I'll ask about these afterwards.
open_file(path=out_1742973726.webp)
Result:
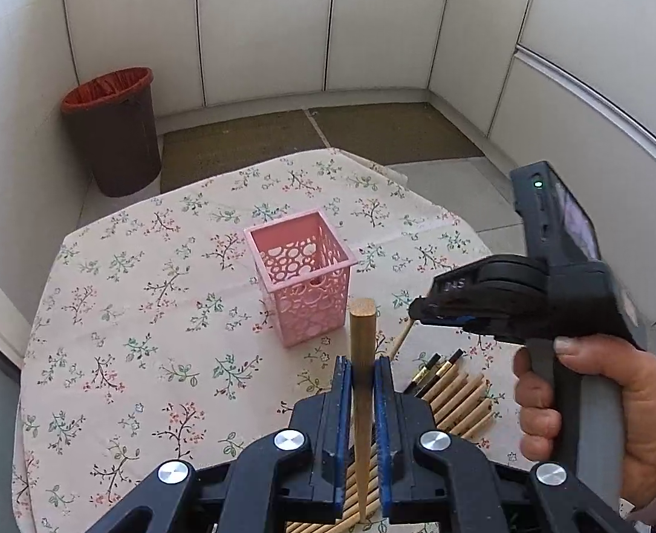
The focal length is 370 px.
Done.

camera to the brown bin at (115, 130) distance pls Estimated at 77.2 cm.
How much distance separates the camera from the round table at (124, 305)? Depth: 38.6 cm.
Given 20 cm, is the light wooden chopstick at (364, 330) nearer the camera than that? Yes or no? Yes.
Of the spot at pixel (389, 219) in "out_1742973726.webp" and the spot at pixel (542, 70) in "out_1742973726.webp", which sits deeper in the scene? The spot at pixel (542, 70) in "out_1742973726.webp" is the farther one.
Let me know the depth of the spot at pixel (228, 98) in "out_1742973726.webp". Estimated at 109.6 cm.
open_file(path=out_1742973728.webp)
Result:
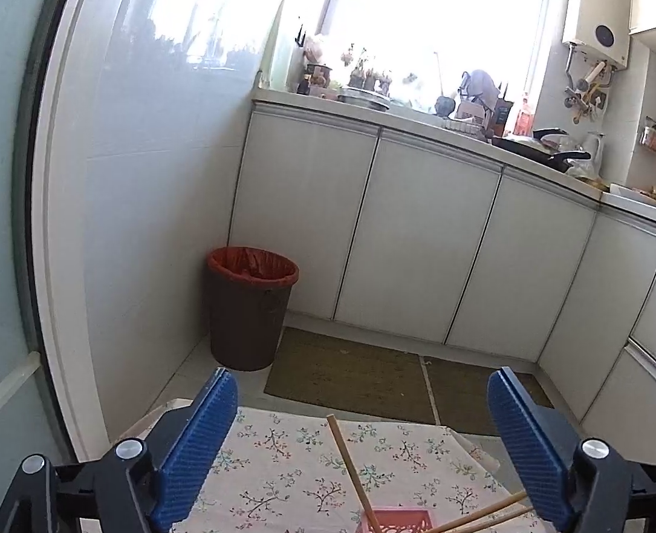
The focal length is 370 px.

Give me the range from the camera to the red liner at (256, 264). That's 113.7 cm.
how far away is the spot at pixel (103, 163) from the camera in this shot It's about 47.4 cm away.
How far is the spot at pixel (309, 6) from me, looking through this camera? 124.7 cm or so.
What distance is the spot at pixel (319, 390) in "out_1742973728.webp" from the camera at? Around 102.9 cm.
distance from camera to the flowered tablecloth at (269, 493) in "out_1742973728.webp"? 40.4 cm.
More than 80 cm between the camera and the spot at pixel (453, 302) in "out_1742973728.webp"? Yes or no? Yes.
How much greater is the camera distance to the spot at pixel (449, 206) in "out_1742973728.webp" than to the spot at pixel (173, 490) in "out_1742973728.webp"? Looks like 102.5 cm.
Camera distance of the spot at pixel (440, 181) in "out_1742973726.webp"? The depth is 100.3 cm.
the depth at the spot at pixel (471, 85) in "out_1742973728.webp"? Looks like 123.3 cm.
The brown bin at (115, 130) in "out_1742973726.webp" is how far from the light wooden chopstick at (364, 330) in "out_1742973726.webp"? About 92.9 cm, straight-line.
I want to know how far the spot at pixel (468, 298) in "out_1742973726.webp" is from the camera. 19.6 cm.
